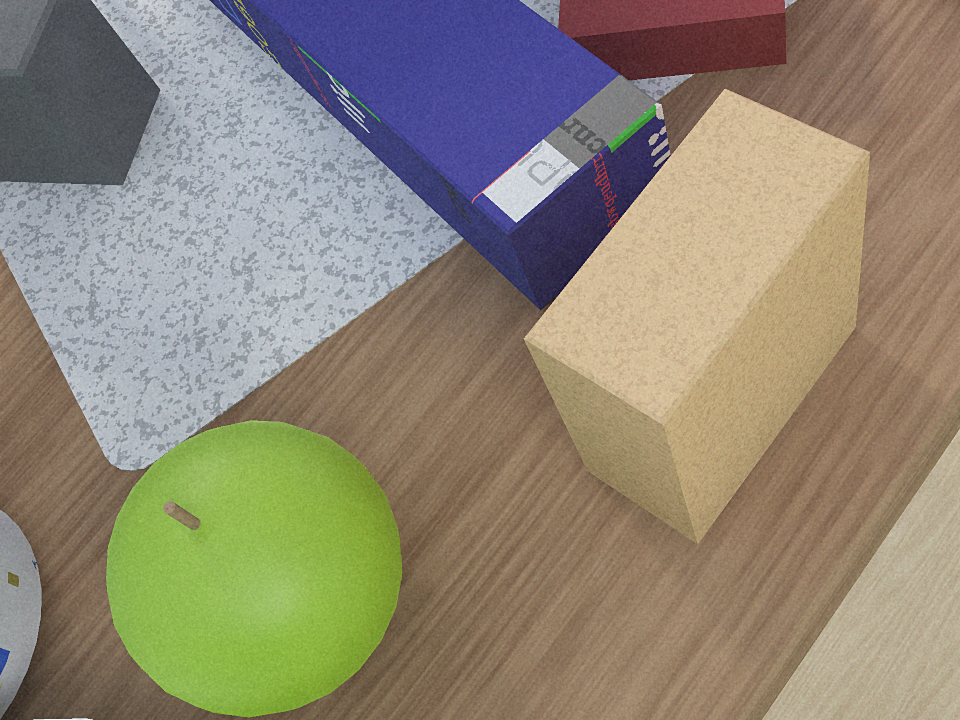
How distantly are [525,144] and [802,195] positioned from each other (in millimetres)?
81

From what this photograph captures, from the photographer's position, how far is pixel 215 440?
0.23m

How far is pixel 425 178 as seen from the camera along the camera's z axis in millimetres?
286

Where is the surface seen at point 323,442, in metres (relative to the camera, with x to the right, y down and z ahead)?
(-0.034, 0.018, 0.239)

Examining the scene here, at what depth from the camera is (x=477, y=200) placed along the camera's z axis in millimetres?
261

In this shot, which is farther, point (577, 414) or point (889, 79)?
point (889, 79)

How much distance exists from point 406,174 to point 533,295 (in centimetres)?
5.3

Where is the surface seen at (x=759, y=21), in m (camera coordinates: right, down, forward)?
(0.072, -0.087, 0.288)

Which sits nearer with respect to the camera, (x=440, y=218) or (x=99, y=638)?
(x=99, y=638)

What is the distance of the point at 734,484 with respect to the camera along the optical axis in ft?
0.81

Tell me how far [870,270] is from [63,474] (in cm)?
21.6

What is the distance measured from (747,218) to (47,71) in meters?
0.20

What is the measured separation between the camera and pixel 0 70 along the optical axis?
30.0 cm

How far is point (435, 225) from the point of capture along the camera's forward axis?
12.11 inches

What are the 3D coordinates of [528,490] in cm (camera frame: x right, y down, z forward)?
(1.2, 3.1, 26.7)

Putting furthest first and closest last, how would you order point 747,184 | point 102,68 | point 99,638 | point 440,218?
point 102,68
point 440,218
point 99,638
point 747,184

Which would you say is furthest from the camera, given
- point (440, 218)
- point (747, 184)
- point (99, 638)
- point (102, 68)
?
point (102, 68)

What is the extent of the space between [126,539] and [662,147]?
6.02 inches

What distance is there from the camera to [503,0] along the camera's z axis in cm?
28.7

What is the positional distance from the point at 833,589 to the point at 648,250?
90 millimetres

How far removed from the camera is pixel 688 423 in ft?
0.66

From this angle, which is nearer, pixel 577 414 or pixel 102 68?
pixel 577 414

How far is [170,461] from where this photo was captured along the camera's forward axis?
23.3cm
